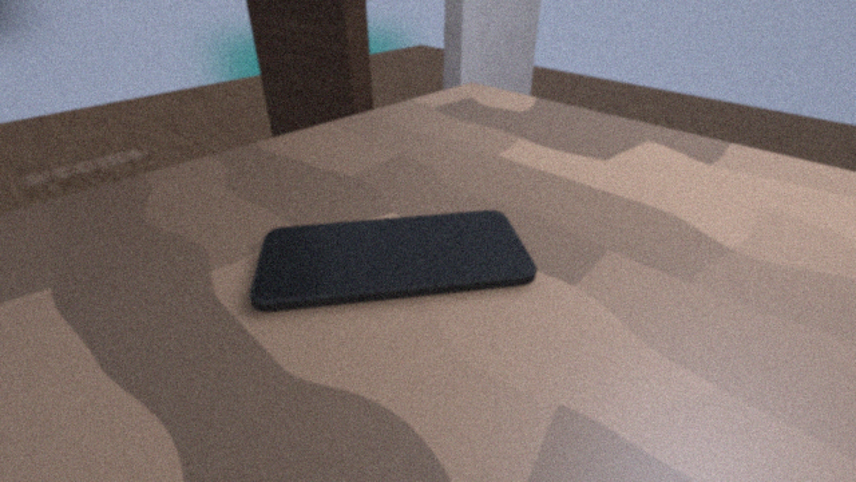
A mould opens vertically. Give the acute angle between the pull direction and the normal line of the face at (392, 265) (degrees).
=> 0°
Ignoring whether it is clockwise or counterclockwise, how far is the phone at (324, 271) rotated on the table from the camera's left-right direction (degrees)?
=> 9°
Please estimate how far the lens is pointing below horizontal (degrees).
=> 33°
